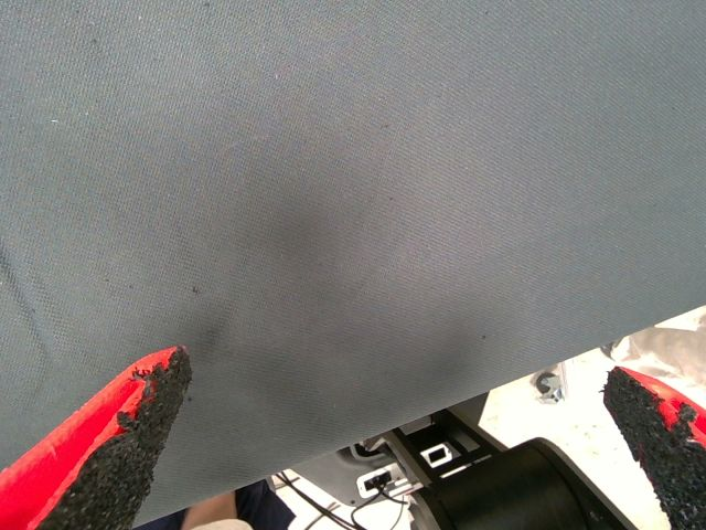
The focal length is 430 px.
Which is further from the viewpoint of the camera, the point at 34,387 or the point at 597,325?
the point at 597,325

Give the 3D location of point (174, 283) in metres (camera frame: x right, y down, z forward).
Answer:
(-0.058, 0.004, 0.133)

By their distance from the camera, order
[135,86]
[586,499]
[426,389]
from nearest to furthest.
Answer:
[135,86], [426,389], [586,499]

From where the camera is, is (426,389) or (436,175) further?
(426,389)

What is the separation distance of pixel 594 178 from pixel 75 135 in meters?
0.18

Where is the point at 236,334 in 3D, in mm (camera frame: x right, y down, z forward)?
(-41, 22, 143)

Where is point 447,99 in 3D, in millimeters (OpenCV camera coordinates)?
(29, -57, 143)

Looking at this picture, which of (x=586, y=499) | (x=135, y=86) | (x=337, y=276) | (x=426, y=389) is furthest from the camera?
(x=586, y=499)

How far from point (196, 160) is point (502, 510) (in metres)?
0.43

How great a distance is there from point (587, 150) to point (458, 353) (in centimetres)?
9.4

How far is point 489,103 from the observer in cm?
14.8

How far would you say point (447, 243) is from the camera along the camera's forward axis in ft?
0.52

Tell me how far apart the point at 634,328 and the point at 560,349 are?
42 millimetres

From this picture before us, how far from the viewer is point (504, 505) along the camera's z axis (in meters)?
0.41

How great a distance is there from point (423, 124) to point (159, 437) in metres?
0.12

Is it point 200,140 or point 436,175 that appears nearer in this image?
point 200,140

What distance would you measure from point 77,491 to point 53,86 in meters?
0.10

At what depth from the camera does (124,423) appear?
0.232 ft

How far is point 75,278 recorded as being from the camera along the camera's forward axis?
4.89 inches

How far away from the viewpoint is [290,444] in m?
0.16

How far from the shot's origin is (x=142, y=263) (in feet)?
0.42

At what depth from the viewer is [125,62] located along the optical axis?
11.3 cm

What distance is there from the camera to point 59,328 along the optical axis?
4.99 inches
